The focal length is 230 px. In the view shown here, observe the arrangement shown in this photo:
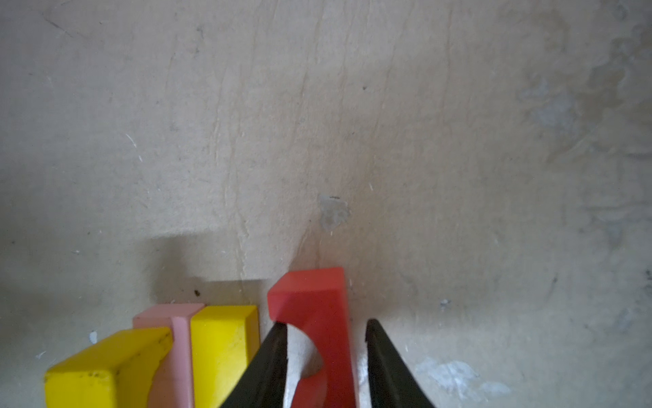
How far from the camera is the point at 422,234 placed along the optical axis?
111 mm

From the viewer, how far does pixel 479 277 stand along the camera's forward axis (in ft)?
0.352

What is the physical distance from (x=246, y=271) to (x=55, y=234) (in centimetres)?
11.9

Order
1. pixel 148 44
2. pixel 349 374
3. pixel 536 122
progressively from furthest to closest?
1. pixel 148 44
2. pixel 536 122
3. pixel 349 374

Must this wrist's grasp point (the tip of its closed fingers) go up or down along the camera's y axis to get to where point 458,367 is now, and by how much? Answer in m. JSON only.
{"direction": "down", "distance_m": 0.022}

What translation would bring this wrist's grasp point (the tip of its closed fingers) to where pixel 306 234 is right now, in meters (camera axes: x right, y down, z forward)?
(-0.008, -0.035, 0.023)

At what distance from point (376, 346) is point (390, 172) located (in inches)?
2.78

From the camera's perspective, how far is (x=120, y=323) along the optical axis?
0.423 feet

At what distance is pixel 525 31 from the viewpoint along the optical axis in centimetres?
10.7

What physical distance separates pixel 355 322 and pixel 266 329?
0.046m

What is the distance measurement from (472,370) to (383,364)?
0.231 feet

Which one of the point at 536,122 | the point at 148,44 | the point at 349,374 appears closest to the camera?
the point at 349,374

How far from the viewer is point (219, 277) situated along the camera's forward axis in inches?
4.82

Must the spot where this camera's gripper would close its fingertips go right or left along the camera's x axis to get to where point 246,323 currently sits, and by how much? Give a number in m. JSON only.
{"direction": "left", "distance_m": 0.036}

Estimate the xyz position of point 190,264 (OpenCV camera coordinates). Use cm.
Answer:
(-7.3, 3.1, 12.4)

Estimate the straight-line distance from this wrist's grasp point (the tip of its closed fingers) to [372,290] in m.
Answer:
0.032

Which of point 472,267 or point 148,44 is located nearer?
point 472,267

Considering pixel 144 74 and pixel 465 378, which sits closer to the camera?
pixel 465 378

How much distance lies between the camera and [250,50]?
122mm

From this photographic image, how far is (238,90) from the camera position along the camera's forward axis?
0.123 meters

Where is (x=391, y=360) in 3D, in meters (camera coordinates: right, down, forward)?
(0.020, 0.045, 0.070)

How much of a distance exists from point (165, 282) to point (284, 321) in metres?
0.082

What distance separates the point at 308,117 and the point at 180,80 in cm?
7.5

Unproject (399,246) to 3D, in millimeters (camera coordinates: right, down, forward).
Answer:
(36, 20, 112)

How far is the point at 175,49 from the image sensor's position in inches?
5.01

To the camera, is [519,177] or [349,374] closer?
[349,374]

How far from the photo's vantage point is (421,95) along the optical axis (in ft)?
0.366
